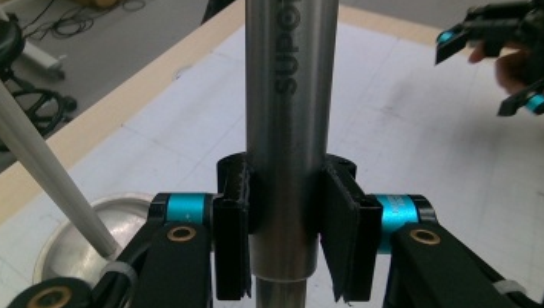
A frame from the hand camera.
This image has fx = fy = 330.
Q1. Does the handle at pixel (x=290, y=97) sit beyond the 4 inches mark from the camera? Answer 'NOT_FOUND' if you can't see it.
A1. no

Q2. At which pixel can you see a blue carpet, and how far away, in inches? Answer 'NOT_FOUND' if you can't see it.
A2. NOT_FOUND

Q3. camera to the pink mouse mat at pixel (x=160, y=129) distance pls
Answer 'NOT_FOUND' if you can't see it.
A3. NOT_FOUND

